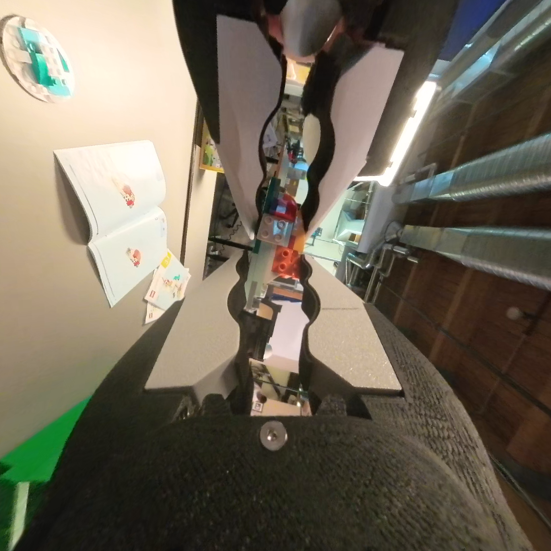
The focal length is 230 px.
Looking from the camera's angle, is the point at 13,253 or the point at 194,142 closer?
the point at 13,253

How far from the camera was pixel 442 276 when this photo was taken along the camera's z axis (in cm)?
367.7

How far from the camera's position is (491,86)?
2.773 m

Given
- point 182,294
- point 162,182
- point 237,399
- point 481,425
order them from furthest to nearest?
point 481,425, point 182,294, point 237,399, point 162,182

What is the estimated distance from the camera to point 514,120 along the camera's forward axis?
2.833 metres

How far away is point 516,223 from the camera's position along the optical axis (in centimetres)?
257.0

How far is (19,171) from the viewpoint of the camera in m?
0.235

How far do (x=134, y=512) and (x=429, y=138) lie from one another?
599.0 cm

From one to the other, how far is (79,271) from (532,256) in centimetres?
269.6

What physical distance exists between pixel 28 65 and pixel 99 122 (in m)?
0.087

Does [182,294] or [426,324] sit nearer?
[182,294]

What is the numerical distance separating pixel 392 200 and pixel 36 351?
5.589 m

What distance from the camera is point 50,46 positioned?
0.223 meters

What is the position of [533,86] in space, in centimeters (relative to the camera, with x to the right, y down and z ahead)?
(288.1, -211.7, 258.6)

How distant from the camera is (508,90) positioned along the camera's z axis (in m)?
2.891

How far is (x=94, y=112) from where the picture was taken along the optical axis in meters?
0.296

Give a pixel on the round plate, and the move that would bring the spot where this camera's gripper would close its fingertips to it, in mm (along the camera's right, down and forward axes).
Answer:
(17,68), offset (-238, -178, 60)

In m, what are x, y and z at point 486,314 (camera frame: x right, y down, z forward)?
(2.530, 0.462, 2.767)
